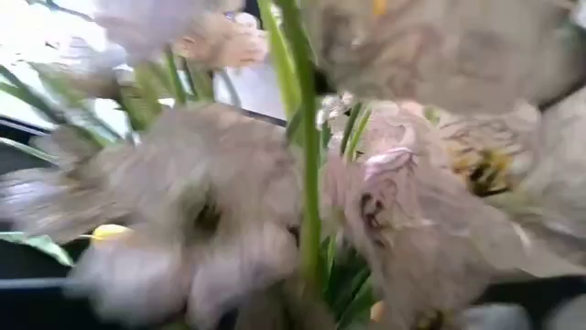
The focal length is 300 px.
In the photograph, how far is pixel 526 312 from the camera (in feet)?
0.15

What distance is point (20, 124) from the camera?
1.457 feet

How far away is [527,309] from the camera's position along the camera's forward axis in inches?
1.80

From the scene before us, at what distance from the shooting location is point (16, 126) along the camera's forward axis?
43.9 cm

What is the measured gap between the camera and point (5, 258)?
322 millimetres

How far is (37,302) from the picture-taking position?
3.5 centimetres
